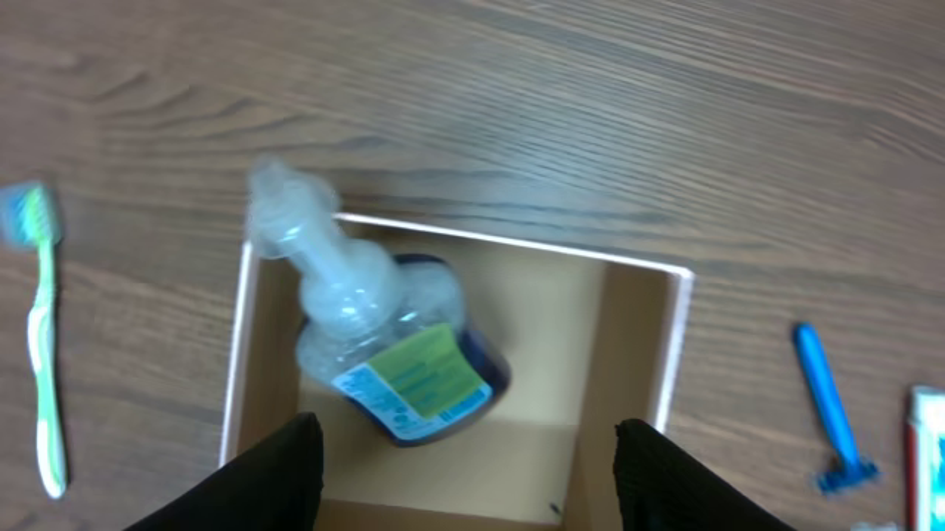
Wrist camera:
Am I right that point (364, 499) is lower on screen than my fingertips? Yes
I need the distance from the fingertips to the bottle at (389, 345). About 0.113 m
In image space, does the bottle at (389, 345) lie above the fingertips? Yes
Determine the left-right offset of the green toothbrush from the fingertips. 0.259 m left
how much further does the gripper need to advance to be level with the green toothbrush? About 0.188 m
